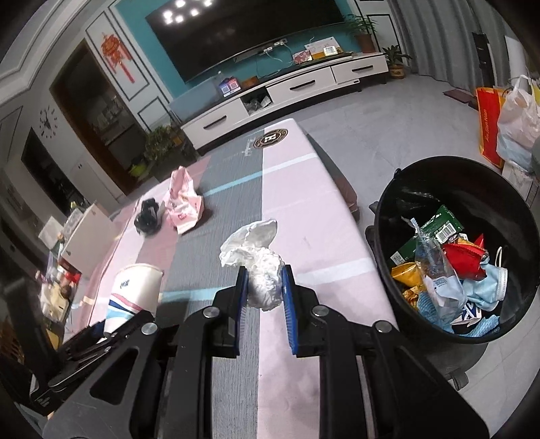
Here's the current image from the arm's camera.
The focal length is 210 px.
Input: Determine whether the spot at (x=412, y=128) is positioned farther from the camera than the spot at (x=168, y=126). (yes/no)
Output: No.
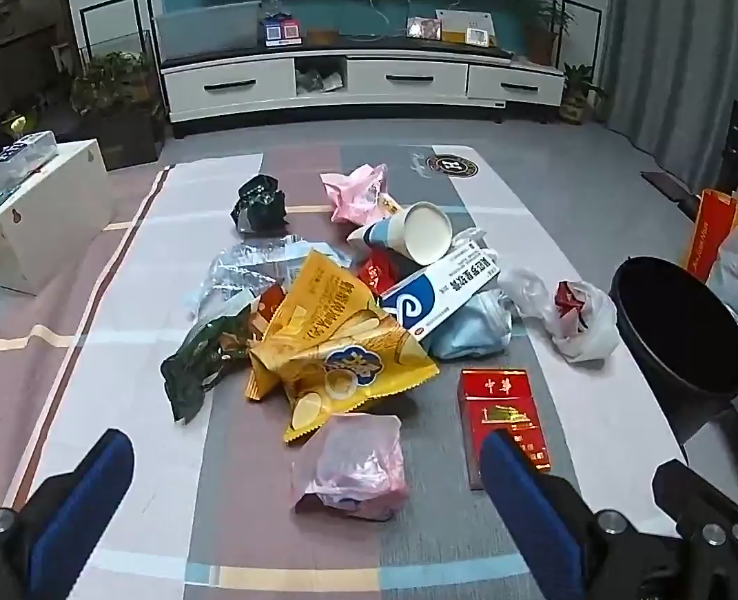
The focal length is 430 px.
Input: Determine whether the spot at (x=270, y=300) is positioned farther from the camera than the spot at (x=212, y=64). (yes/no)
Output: No.
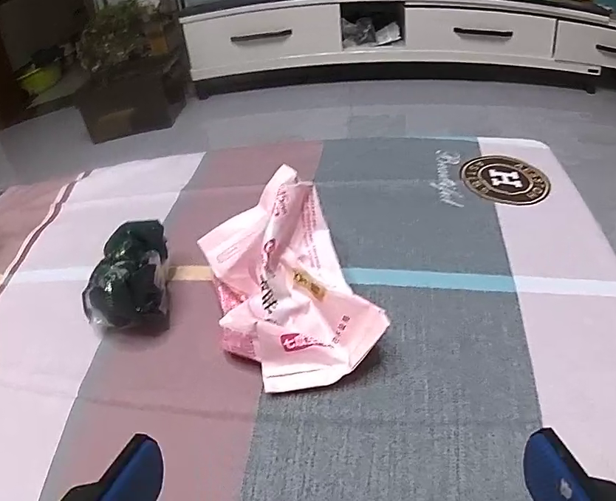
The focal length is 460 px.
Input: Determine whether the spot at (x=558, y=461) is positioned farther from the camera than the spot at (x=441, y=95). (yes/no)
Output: No.
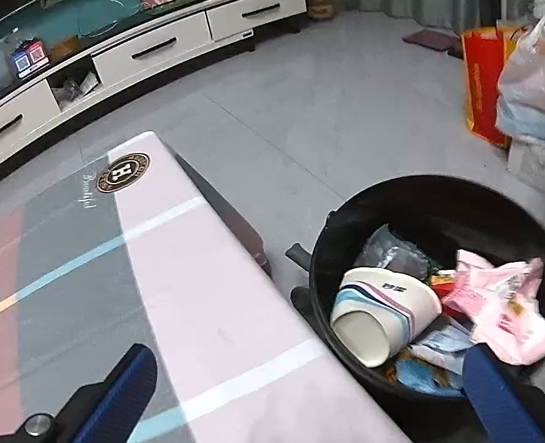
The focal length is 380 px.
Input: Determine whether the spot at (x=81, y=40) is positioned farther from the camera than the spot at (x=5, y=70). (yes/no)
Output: Yes.
